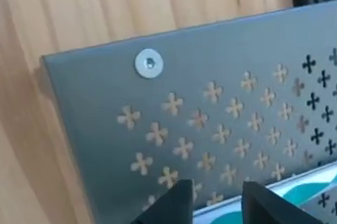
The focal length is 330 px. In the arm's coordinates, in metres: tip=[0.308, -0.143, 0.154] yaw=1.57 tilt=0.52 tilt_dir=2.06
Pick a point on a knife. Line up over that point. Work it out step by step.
Knife: at (327, 180)
Where the gripper would land: (204, 182)
Gap right in the image ≈ 0.057 m
Gap up in the image ≈ -0.005 m
Image right, in the arm's axes = (cos(yaw), sin(yaw)) = (cos(1.57), sin(1.57)) = (0.001, 1.000)
Image up, in the arm's axes = (-sin(yaw), cos(yaw)) = (-1.000, 0.001)
Move = gap right · image right + gap up · image up = 0.057 · (0.001, 1.000) + (-0.005) · (-1.000, 0.001) = (0.005, 0.057) m
Target = tip + move = (0.308, -0.143) + (0.005, 0.057) = (0.313, -0.086) m
Distance to move = √(0.005² + 0.057²) = 0.057 m
Lined up before moving (within 0.02 m)? 0.057 ≥ 0.02, so no
